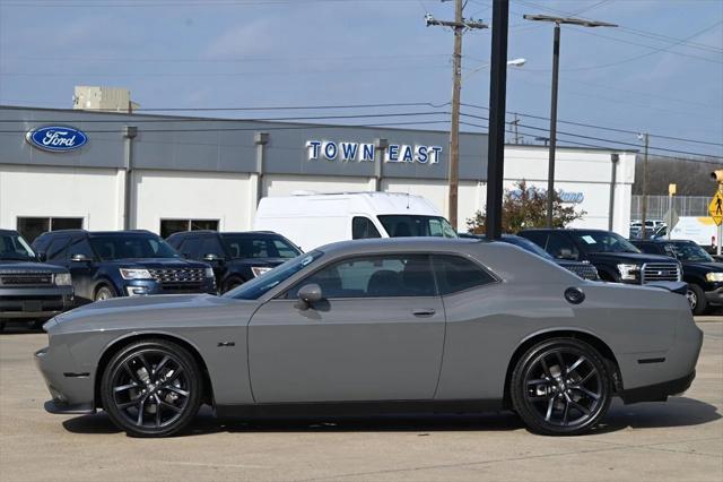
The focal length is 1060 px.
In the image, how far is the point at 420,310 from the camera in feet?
25.9

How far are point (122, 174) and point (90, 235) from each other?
24175 mm

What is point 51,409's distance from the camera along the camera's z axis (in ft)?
26.4

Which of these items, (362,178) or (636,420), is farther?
(362,178)

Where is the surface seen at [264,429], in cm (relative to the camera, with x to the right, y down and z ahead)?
(-76, 149, 836)

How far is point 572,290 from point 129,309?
11.1 ft

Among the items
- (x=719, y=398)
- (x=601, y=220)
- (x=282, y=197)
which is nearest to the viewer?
(x=719, y=398)

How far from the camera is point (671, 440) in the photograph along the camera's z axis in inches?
315

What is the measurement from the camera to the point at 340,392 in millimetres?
7844

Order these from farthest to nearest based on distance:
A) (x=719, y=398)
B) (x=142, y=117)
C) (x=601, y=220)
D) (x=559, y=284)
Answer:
(x=601, y=220), (x=142, y=117), (x=719, y=398), (x=559, y=284)

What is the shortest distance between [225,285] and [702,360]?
9994 millimetres

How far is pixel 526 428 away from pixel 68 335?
3.58 metres

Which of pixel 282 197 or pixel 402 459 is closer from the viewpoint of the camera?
pixel 402 459

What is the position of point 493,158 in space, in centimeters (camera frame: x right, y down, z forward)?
(140, -87, 1123)

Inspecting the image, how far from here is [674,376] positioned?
8.15 meters

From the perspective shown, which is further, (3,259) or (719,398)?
(3,259)

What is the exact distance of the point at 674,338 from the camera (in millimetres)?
8164

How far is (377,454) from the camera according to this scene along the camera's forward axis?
7379 mm

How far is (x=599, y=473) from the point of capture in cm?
682

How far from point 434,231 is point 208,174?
24.5 meters

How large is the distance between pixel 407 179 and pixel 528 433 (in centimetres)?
4230

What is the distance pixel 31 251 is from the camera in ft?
61.0

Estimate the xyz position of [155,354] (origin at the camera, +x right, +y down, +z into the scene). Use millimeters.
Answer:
(-1529, 842, 7840)
